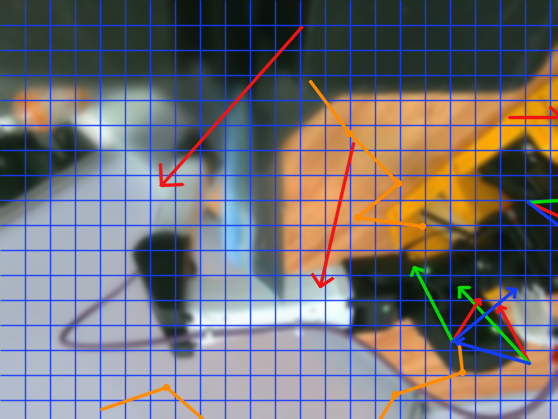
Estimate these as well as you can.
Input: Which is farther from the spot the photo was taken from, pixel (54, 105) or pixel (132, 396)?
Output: pixel (54, 105)
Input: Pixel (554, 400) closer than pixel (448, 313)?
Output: No
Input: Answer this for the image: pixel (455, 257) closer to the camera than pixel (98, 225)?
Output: Yes
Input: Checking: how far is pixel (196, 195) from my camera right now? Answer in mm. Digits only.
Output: 545
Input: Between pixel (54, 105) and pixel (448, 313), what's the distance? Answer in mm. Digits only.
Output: 876
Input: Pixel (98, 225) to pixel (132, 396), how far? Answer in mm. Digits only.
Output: 380
